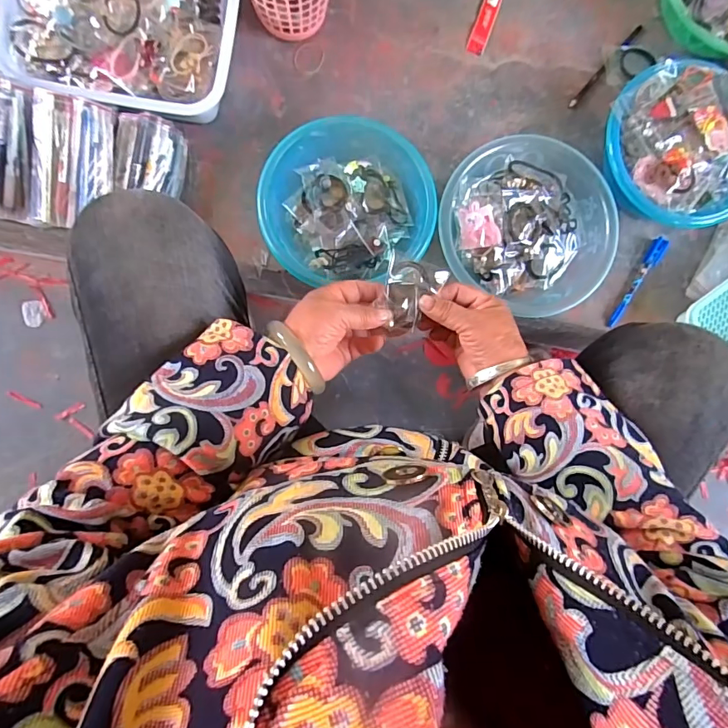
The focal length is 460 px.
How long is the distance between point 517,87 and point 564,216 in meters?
0.220

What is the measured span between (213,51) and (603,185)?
0.543 m

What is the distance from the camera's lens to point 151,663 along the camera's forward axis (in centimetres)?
16.7

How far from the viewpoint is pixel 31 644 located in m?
0.170

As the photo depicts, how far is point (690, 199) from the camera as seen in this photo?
626 millimetres

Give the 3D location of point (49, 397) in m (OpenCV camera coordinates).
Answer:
(-0.546, 0.060, 0.826)

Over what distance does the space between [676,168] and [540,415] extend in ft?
1.577

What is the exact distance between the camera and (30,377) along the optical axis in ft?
2.707

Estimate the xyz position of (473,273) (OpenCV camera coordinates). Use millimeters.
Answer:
(155, -126, 651)

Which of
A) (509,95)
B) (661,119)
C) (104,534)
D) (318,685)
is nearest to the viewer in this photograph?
(318,685)

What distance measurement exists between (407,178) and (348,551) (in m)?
0.560

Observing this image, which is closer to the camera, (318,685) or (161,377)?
(318,685)

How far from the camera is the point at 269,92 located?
68.8 cm

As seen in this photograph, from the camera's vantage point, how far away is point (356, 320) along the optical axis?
0.418m

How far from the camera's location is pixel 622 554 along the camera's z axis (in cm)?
23.3

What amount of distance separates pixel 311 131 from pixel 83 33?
30.5 cm

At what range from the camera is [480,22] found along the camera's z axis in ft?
2.324

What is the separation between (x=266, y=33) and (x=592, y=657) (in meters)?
0.818

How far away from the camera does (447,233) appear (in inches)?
24.37

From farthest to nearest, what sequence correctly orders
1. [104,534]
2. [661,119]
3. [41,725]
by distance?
[661,119], [104,534], [41,725]

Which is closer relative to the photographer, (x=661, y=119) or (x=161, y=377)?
(x=161, y=377)

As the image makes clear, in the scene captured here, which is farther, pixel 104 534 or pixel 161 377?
pixel 161 377

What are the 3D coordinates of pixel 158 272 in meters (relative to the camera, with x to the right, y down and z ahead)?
(-0.165, -0.073, 0.385)
